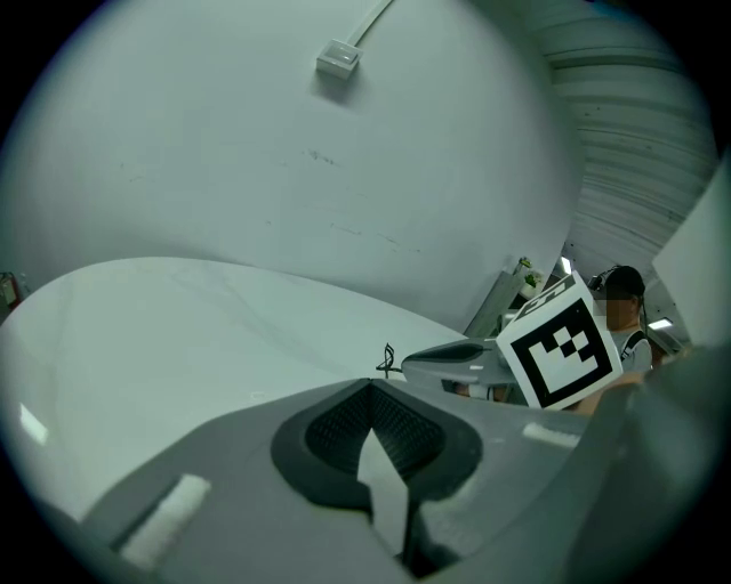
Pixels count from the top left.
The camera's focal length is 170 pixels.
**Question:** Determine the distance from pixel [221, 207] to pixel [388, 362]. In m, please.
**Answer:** ~0.504 m

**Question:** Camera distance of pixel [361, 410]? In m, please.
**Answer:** The depth is 0.092 m.

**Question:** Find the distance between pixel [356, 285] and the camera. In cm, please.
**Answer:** Roughly 53.3 cm.

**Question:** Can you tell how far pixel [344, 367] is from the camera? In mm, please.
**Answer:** Its depth is about 247 mm.

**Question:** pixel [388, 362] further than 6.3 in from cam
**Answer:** Yes

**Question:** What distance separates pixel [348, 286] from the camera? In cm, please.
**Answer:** I'd estimate 52.5 cm.

